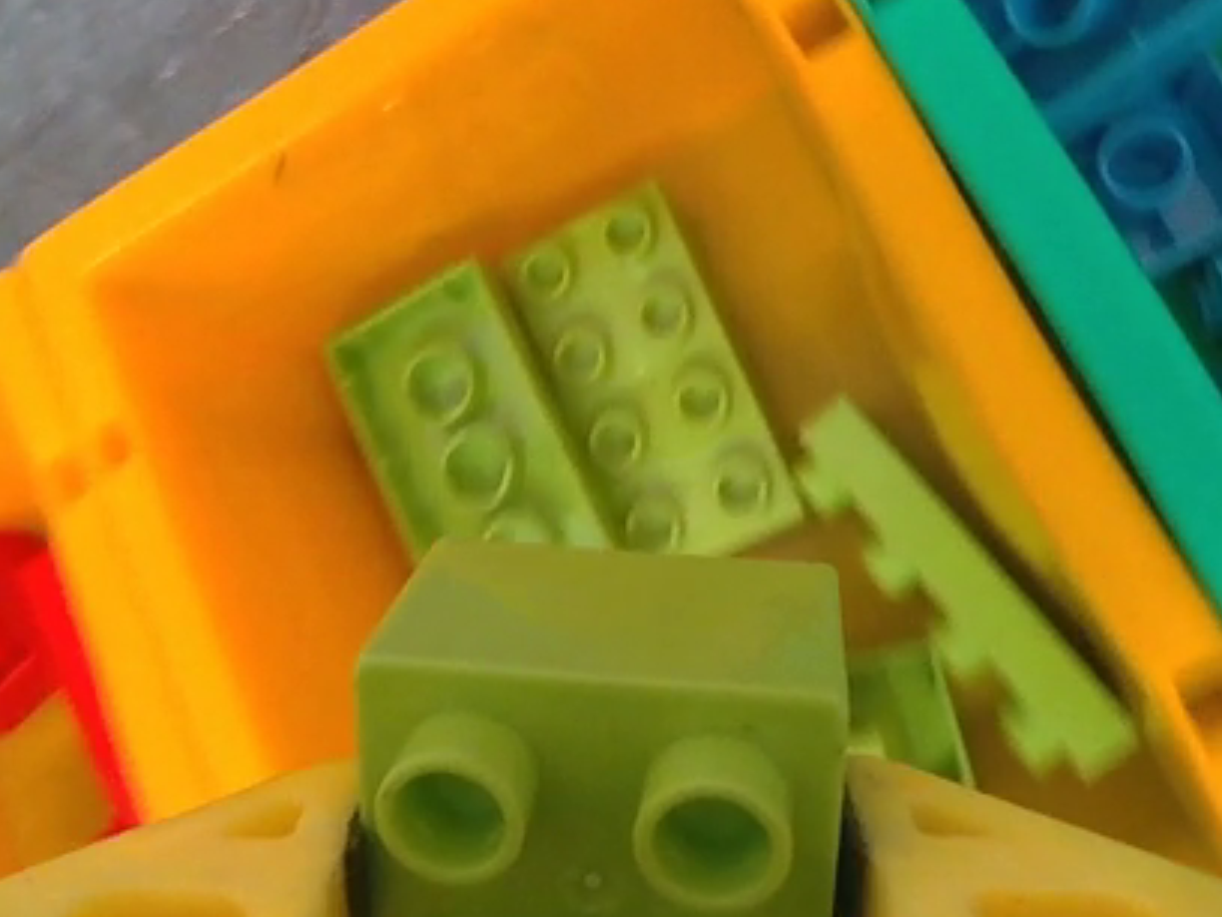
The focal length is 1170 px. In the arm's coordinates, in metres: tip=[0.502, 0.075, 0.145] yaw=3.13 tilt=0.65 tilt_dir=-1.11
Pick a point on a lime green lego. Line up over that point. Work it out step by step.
Lime green lego: pixel (603, 732)
Where the gripper would land: (616, 817)
Offset right in the image ≈ 0.006 m
Offset up in the image ≈ 0.010 m
Image right, in the arm's axes = (cos(yaw), sin(yaw)) = (cos(3.13), sin(3.13)) = (-1.000, 0.012)
Image up, in the arm's axes = (-sin(yaw), cos(yaw)) = (-0.012, -1.000)
Move = offset right × image right + offset up × image up = 0.006 × (-1.000, 0.012) + 0.010 × (-0.012, -1.000) = (-0.006, -0.010) m
Target = tip + move = (0.502, 0.075) + (-0.006, -0.010) = (0.496, 0.065) m
Length of the move = √((-0.006)² + (-0.010)²) = 0.012 m
Already lined up (within 0.02 m)? 0.012 < 0.02, so yes
